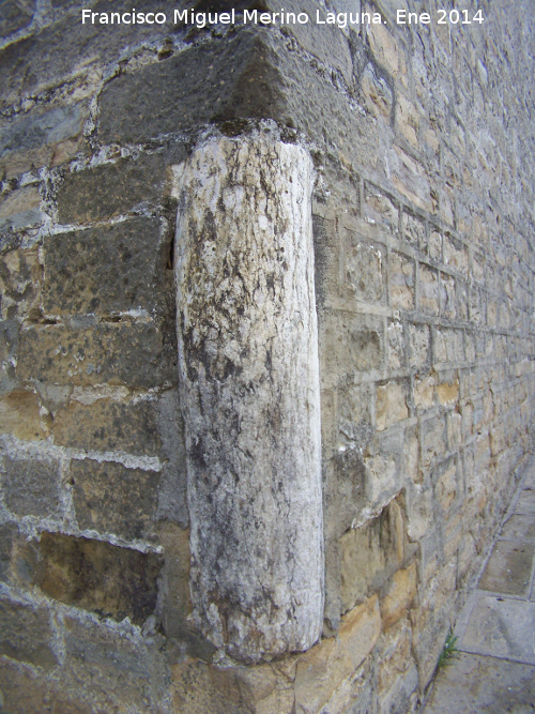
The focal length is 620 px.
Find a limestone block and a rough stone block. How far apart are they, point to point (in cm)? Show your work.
Limestone block: pixel (250, 392), depth ≈ 138.5 cm
Rough stone block: pixel (193, 92), depth ≈ 150.7 cm
Difference in the image plane ≈ 73.9 cm
Depth difference = 150.7 - 138.5 = 12.2 cm
Straight-line distance = √(difference in the image plane² + depth difference²) = √(73.9² + 12.2²) = 74.9 cm
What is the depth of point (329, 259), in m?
1.608
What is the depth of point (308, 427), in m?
1.444
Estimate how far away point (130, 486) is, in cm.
158.6
